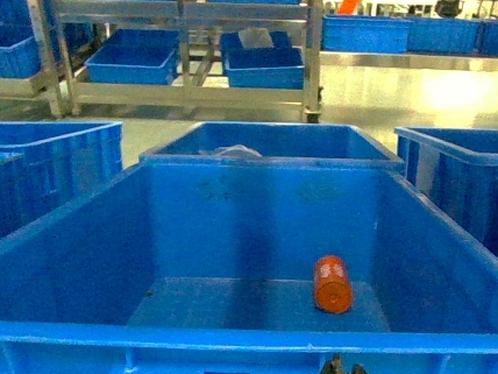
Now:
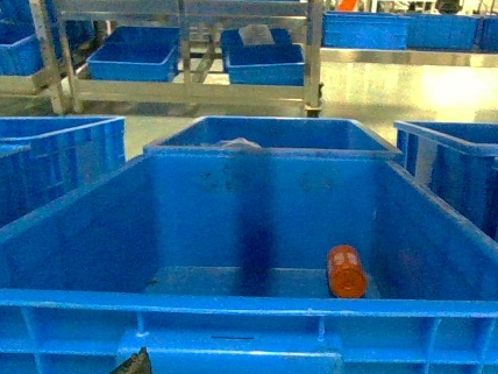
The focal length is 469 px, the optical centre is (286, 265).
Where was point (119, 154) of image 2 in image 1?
[116, 160]
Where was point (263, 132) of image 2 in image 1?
[262, 138]
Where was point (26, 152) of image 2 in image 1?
[19, 160]
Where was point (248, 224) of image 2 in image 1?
[246, 234]
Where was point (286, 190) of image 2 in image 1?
[285, 200]
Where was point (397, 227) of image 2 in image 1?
[399, 240]
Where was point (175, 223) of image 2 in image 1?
[171, 233]
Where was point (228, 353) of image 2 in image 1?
out of view
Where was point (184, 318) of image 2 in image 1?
[175, 353]
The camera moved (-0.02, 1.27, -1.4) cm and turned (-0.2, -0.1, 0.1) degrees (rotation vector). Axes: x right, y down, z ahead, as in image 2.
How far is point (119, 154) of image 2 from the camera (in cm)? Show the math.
Same point in image 1: (116, 160)
Lens distortion: small
Without the rotation = (116, 160) rotated by (0.2, 0.1, -0.1) degrees = (117, 159)
Disparity in y = 159 − 154 = 5 px, too small to triangulate
Estimated depth ≈ 99.3 cm
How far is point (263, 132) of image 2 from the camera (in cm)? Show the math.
Same point in image 1: (262, 138)
Lens distortion: small
Without the rotation = (262, 138) rotated by (0.2, 0.1, -0.1) degrees = (263, 136)
Disparity in y = 136 − 132 = 4 px, too small to triangulate
Estimated depth ≈ 100.9 cm
